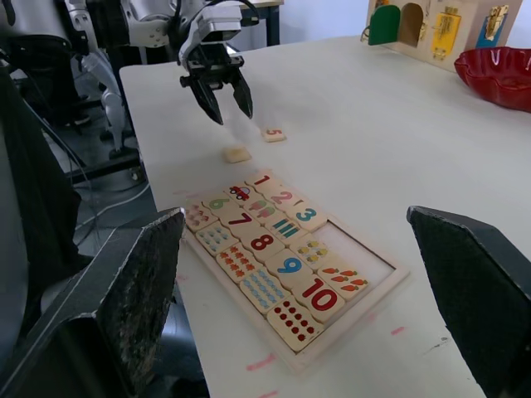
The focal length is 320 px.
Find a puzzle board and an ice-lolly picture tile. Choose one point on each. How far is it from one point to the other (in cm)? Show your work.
Puzzle board: at (299, 275), depth ≈ 26.6 cm
Ice-lolly picture tile: at (260, 286), depth ≈ 26.0 cm
Difference in the image plane ≈ 3.3 cm
Depth difference = 26.6 - 26.0 = 0.6 cm
Total distance = √(difference in the image plane² + depth difference²) = √(3.3² + 0.6²) = 3.4 cm
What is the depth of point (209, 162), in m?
0.41
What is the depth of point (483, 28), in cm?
57.5
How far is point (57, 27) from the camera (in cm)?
36.0
